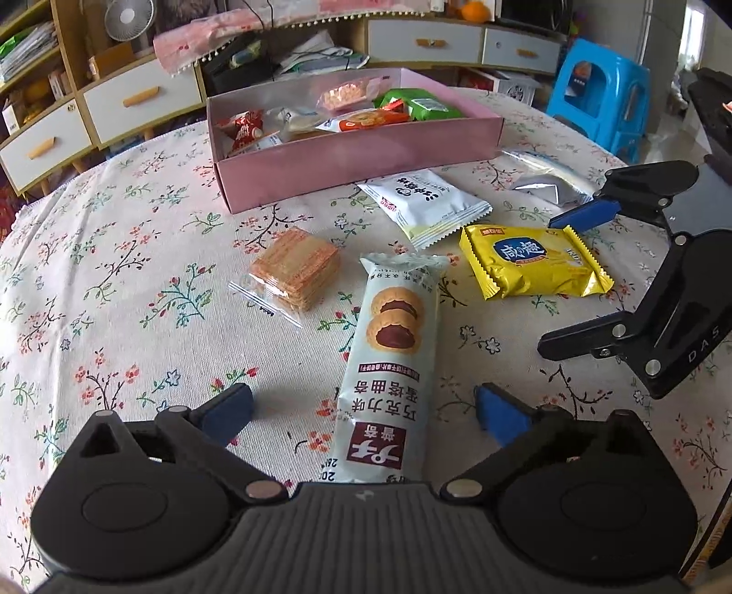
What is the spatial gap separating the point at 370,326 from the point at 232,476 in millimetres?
89

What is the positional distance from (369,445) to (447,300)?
101mm

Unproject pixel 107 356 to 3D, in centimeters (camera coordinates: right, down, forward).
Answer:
(-15.2, 2.7, 16.0)

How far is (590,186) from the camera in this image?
0.768 ft

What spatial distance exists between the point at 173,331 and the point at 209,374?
0.04 meters

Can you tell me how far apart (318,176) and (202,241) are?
0.315 feet

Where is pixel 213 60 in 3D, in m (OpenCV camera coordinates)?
(-0.432, -0.725, 0.716)

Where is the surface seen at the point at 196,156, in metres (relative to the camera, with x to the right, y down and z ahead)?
(-0.174, -0.162, 0.299)

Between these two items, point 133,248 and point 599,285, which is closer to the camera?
point 599,285

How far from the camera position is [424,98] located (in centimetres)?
27.1

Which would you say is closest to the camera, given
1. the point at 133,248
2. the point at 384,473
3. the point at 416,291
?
the point at 384,473

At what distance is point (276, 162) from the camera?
214 millimetres

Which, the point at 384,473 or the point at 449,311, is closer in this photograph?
the point at 384,473

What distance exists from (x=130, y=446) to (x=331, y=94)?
38.4 cm

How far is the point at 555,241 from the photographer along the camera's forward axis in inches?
7.27

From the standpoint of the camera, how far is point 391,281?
154 mm

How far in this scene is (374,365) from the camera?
0.417 ft

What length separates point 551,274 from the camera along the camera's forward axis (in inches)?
6.63

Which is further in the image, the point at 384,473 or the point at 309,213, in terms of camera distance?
the point at 309,213

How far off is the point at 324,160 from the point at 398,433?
0.20m

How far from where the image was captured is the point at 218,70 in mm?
748

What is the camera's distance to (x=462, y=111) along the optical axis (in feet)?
0.99

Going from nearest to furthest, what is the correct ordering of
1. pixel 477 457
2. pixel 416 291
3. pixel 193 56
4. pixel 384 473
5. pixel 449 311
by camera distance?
pixel 384 473 → pixel 477 457 → pixel 416 291 → pixel 449 311 → pixel 193 56
